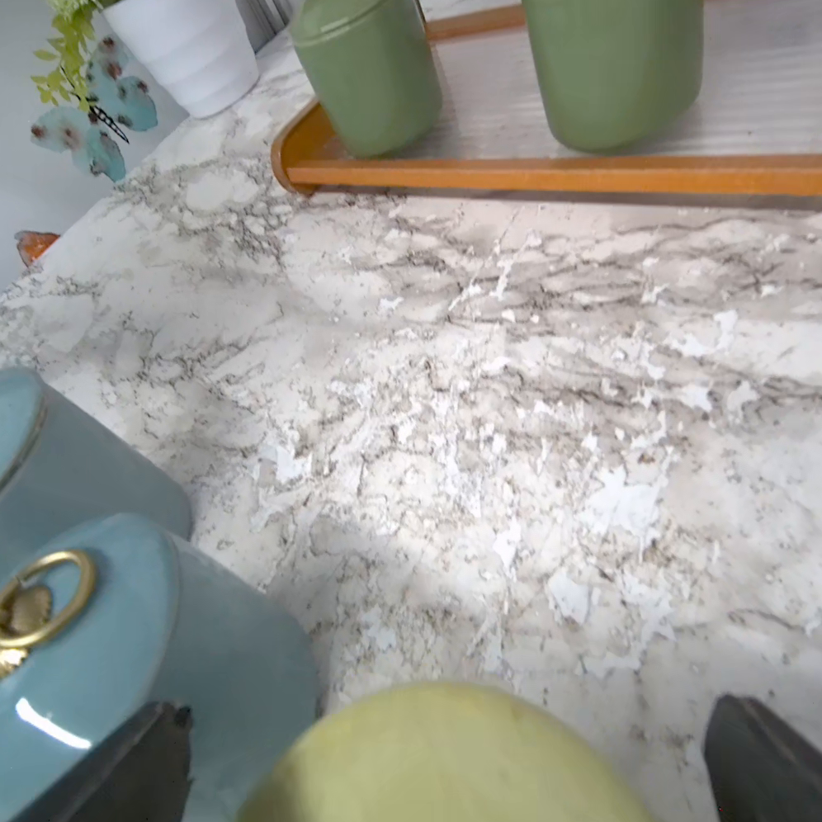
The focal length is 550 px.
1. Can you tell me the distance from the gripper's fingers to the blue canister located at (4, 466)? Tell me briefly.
It measures 17.9 centimeters.
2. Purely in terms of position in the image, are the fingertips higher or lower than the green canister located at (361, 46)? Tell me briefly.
In the image, the fingertips appear lower than the green canister located at (361, 46).
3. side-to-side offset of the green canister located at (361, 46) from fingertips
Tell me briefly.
Close to 4.8 centimeters left.
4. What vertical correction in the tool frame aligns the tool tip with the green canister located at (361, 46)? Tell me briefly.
Moving 12.3 centimeters up aligns it.
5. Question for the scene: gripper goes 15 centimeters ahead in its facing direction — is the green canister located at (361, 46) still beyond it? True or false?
True.
